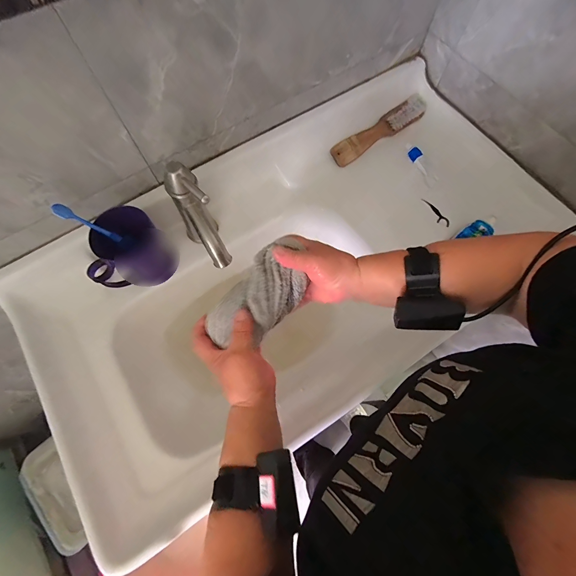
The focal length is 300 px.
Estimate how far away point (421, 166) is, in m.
0.59
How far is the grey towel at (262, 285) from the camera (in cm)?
37.8
